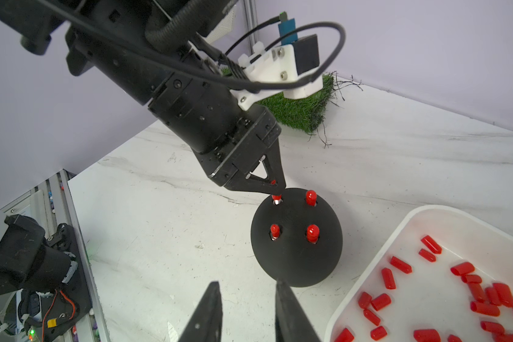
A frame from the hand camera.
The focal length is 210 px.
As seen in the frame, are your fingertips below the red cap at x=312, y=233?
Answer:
yes
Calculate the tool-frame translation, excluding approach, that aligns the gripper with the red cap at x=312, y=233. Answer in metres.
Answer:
0.068 m to the right; 0.057 m down
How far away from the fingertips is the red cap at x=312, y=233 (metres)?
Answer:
0.134 m
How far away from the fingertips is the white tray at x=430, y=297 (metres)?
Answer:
0.299 m
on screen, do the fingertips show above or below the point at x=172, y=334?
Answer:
above
